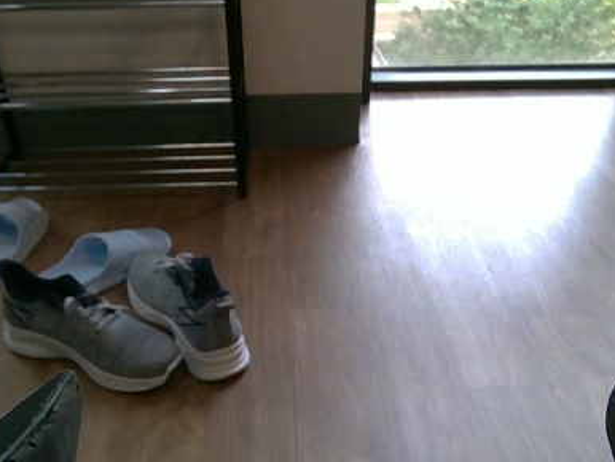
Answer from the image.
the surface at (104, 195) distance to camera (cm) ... 126.6
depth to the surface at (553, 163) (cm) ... 140.4
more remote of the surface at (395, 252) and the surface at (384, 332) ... surface at (395, 252)
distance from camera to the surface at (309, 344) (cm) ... 88.0
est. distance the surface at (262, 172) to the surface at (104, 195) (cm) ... 32.7
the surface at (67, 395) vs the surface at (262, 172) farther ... surface at (262, 172)
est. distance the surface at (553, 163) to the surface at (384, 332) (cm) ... 71.8
